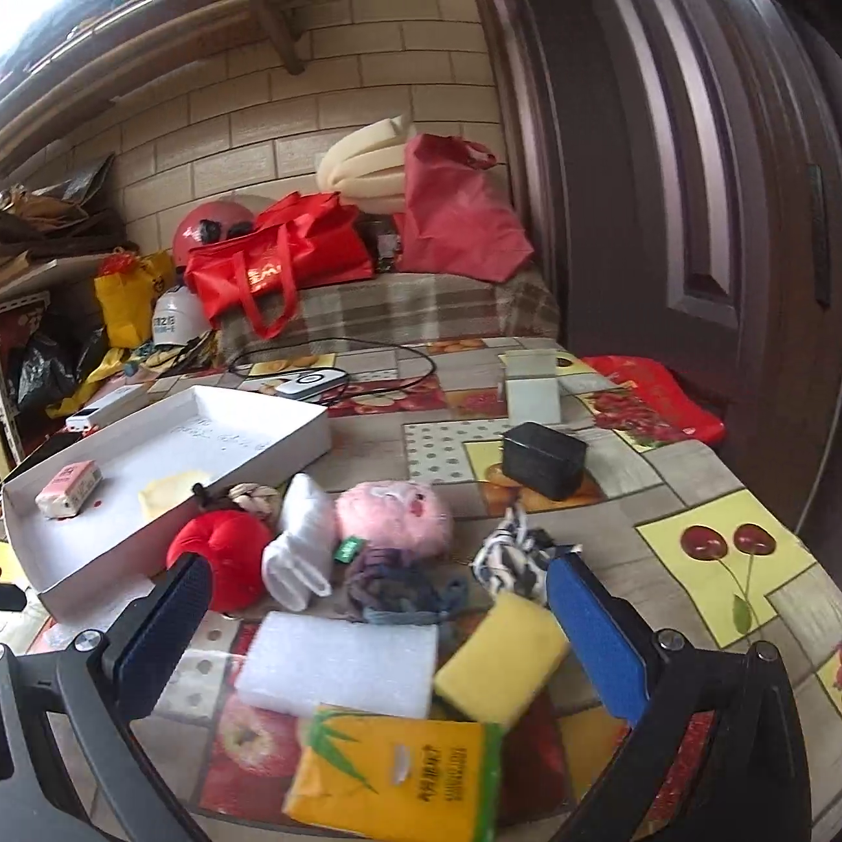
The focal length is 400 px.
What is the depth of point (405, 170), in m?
0.665
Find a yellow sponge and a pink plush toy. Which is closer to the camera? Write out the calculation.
Yellow sponge: at (493, 676), depth ~ 13.5 cm
Pink plush toy: at (403, 515), depth ~ 22.7 cm
Comparison: 13.5 < 22.7
Closer: yellow sponge
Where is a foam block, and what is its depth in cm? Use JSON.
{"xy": [303, 662], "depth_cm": 15.9}
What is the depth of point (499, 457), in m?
0.347
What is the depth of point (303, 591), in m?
0.206
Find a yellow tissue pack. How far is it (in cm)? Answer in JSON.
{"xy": [392, 778], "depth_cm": 9.9}
